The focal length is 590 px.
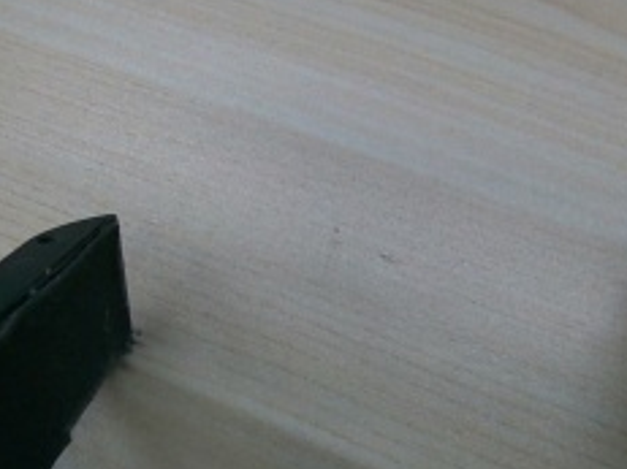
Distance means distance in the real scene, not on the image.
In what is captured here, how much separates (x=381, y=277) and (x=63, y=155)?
6.7 centimetres

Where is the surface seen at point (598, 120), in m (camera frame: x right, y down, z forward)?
(0.058, -0.023, 0.115)

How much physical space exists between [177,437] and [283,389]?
0.059 feet

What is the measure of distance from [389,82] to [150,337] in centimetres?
6.8

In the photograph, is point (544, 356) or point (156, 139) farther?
point (156, 139)

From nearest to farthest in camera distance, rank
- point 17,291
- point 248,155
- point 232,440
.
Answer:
point 17,291
point 232,440
point 248,155

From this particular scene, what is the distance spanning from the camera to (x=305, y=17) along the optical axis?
0.130 m

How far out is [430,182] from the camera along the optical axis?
0.366 feet

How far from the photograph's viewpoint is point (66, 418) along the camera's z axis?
7.5 centimetres

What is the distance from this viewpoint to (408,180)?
11.2cm

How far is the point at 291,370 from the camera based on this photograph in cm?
9.9

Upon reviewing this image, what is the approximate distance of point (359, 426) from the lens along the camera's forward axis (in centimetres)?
9.5

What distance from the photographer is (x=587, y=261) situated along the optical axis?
0.340ft

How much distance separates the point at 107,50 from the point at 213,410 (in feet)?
0.264

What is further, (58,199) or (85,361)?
(58,199)

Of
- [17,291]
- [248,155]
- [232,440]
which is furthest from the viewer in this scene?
[248,155]

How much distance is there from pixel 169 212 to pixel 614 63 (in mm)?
97

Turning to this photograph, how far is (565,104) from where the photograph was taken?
117 millimetres

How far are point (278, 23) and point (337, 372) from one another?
7.7cm

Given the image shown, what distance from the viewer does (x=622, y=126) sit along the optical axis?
114mm

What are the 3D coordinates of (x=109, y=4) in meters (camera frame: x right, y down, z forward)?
(-0.046, -0.053, 0.134)

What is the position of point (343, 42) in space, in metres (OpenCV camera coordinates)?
(0.007, -0.042, 0.126)
